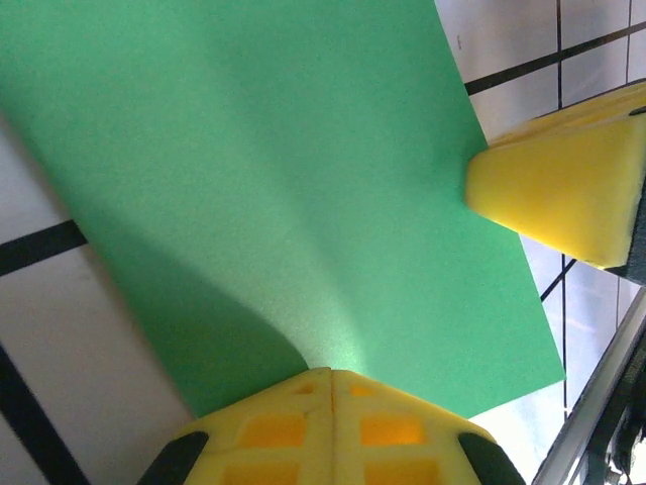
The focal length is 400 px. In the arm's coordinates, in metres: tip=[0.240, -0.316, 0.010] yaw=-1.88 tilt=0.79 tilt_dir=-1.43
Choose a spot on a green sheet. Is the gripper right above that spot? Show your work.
Green sheet: pixel (256, 159)
Going straight down, the gripper lands at: (324, 388)
Offset right in the image ≈ -0.017 m
Offset up in the image ≈ 0.052 m
Image right, in the arm's axes = (cos(yaw), sin(yaw)) = (cos(-1.88), sin(-1.88)) = (-0.304, -0.953)
Image up, in the arm's axes = (-sin(yaw), cos(yaw)) = (0.953, -0.304)
Move = offset right × image right + offset up × image up = -0.017 × (-0.304, -0.953) + 0.052 × (0.953, -0.304) = (0.055, 0.000) m
Target = tip + move = (0.240, -0.316) + (0.055, 0.000) = (0.295, -0.316) m
Distance to move = √(0.055² + 0.000²) = 0.055 m
Lined up (within 0.02 m)? 0.055 ≥ 0.02, so no
